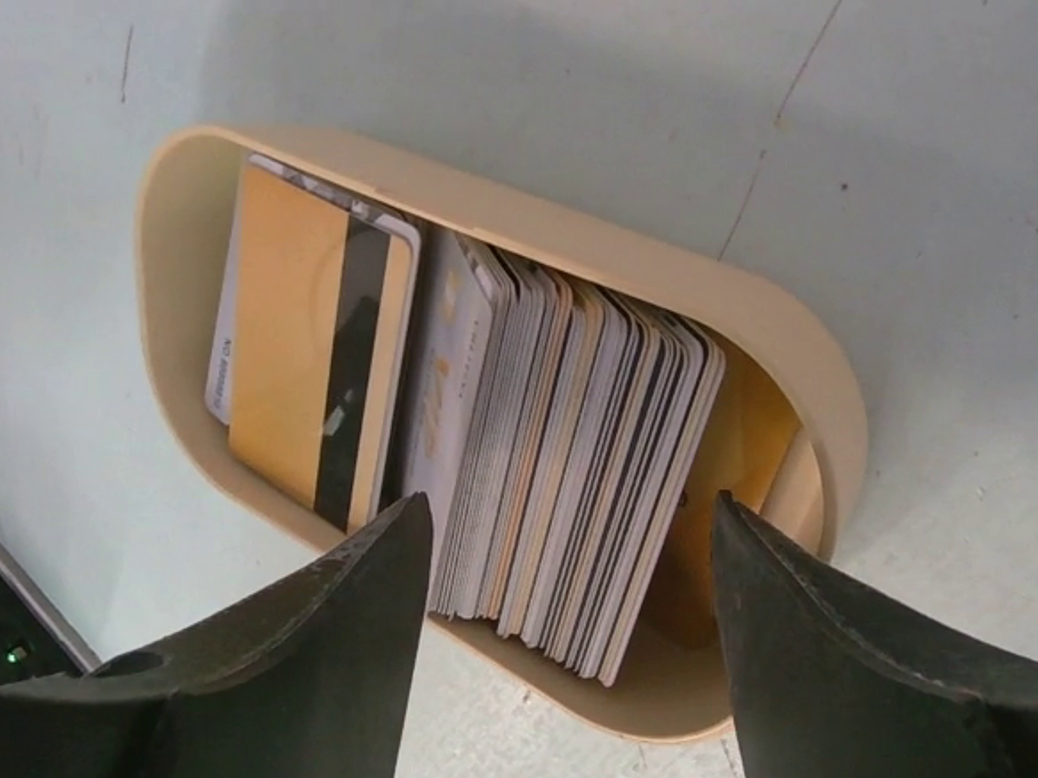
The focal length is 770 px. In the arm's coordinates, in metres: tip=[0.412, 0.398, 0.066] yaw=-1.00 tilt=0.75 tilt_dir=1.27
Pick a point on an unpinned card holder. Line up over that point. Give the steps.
Unpinned card holder: at (745, 453)
Spot straight below the gripper: (593, 496)
Offset right in the picture ≈ 0.022 m
Offset up in the picture ≈ 0.005 m
Picture right, in the arm's axes = (cos(yaw), sin(yaw)) = (cos(-1.00), sin(-1.00)) = (0.540, -0.841)
Picture up, in the arm's axes = (-sin(yaw), cos(yaw)) = (0.841, 0.540)
Move = offset right × picture right + offset up × picture up = 0.022 × (0.540, -0.841) + 0.005 × (0.841, 0.540) = (0.016, -0.016) m
Goal = tip + move = (0.412, 0.398) + (0.016, -0.016) = (0.428, 0.382) m
Length of the move = √(0.016² + (-0.016)²) = 0.023 m
Already lined up (within 0.02 m)? 0.023 ≥ 0.02, so no
